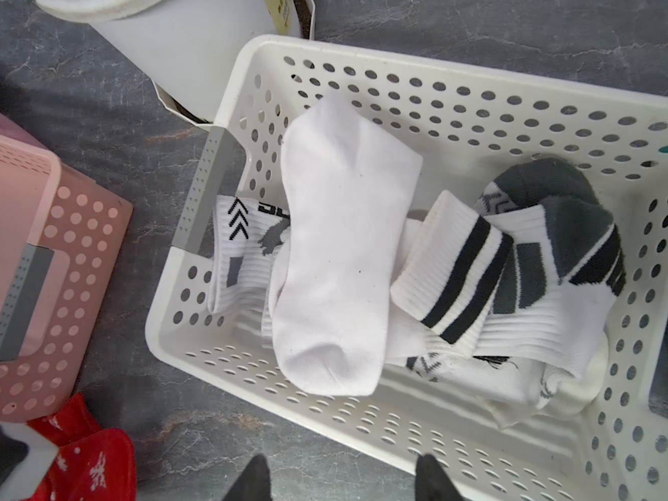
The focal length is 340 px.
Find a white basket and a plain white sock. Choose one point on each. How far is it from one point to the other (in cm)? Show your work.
White basket: pixel (601, 478), depth ≈ 19.4 cm
Plain white sock: pixel (348, 171), depth ≈ 20.9 cm
Offset in the image plane ≈ 22.2 cm
Depth offset = 20.9 - 19.4 = 1.5 cm
Total distance = √(offset in the image plane² + depth offset²) = √(22.2² + 1.5²) = 22.3 cm
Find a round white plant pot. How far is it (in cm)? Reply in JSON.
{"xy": [180, 33], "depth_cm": 20.7}
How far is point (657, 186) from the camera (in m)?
0.215
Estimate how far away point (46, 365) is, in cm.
27.7
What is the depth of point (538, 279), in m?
0.197
